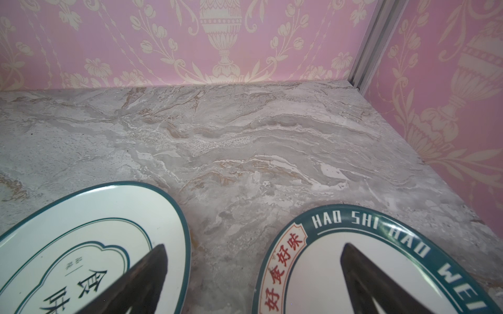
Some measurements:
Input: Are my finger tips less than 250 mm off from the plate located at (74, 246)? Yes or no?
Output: Yes
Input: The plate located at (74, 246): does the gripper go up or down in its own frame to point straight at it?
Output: Down
